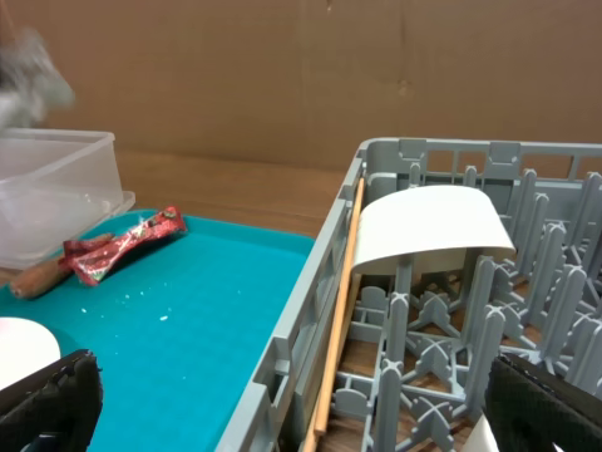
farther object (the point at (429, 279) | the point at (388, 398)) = point at (429, 279)
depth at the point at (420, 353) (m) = 0.30
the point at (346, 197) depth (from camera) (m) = 0.36
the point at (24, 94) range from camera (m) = 0.33
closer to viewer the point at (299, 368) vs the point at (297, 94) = point at (299, 368)
